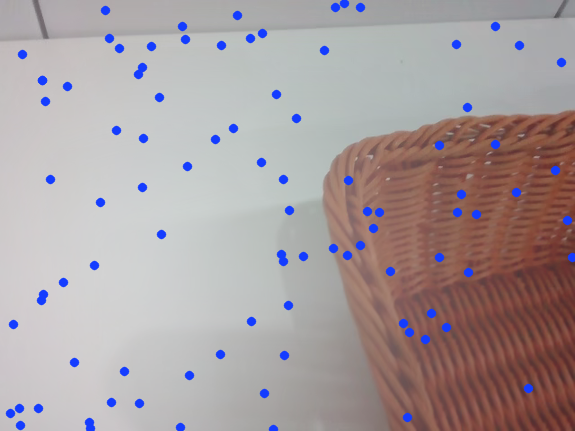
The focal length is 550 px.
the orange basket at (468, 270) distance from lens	11.1 inches
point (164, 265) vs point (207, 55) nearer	point (164, 265)
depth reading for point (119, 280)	10.5 inches
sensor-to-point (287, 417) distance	9.4 inches
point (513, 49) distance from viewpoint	16.4 inches
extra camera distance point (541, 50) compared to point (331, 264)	5.4 inches
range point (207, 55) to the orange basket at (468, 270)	8.7 inches
